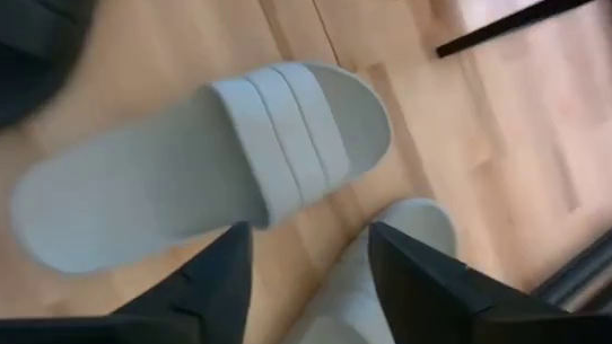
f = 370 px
Estimate depth: the spot at pixel (41,186).
A) 90 centimetres
B) 45 centimetres
C) 22 centimetres
C) 22 centimetres
whats closer to the camera the spot at pixel (51,153) or the spot at pixel (326,211)
A) the spot at pixel (51,153)
B) the spot at pixel (326,211)
A) the spot at pixel (51,153)
What is the Euclidean distance between the pale slides located at (198,165) and the spot at pixel (111,175)?
A) 4 centimetres
B) 6 centimetres
B) 6 centimetres
What is the depth value of the pale slides located at (198,165)?
A) 52 centimetres
B) 108 centimetres
C) 25 centimetres
C) 25 centimetres
How far is the spot at pixel (111,175) from where the picture was taken?
A) 50 centimetres
B) 5 centimetres
C) 11 centimetres
D) 24 centimetres
D) 24 centimetres
Where along the depth axis is the spot at pixel (177,234), counting from the camera?
A) 17 centimetres
B) 8 centimetres
C) 12 centimetres
D) 25 centimetres
D) 25 centimetres
How far is the spot at pixel (44,49) from where the picture was taken?
A) 22 centimetres
B) 46 centimetres
A) 22 centimetres
